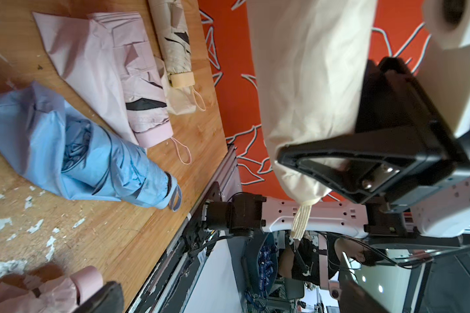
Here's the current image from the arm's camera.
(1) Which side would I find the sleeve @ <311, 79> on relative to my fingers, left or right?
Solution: right
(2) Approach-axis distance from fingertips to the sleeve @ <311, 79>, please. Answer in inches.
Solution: 2.4
